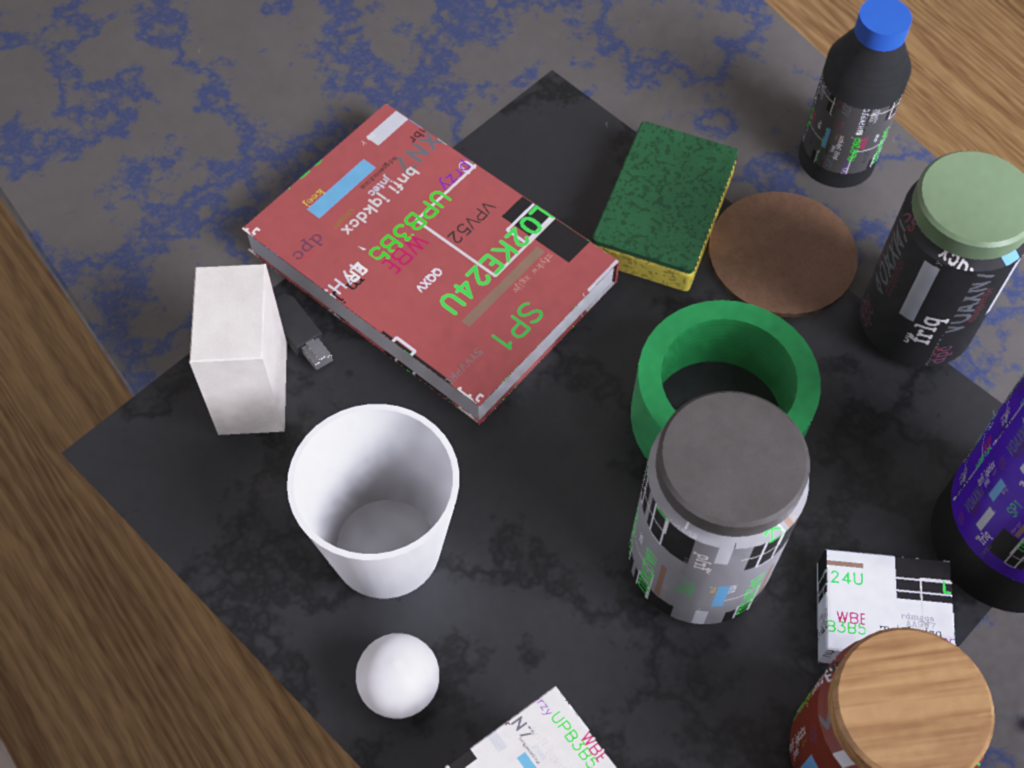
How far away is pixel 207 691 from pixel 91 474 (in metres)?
0.91

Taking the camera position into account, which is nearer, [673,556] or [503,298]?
[673,556]

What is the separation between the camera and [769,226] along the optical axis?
33.67 inches

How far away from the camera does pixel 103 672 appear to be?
63.85 inches

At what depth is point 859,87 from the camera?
0.80m

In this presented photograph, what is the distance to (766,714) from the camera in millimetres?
707

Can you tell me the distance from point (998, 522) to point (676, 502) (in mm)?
175

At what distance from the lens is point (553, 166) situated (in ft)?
2.89

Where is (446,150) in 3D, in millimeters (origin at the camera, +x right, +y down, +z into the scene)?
(-42, -148, 858)

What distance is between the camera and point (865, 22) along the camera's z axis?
0.77 meters

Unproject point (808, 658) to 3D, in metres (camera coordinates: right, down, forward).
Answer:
(0.159, 0.147, 0.722)

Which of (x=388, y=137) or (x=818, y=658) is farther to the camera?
(x=388, y=137)

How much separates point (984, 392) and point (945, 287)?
10.2 cm

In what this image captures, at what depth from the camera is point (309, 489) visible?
0.70 meters

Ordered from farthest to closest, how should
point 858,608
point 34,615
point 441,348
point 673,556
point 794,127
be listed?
point 34,615
point 794,127
point 441,348
point 858,608
point 673,556

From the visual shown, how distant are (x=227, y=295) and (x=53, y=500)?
1109 millimetres

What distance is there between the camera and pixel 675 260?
815 mm
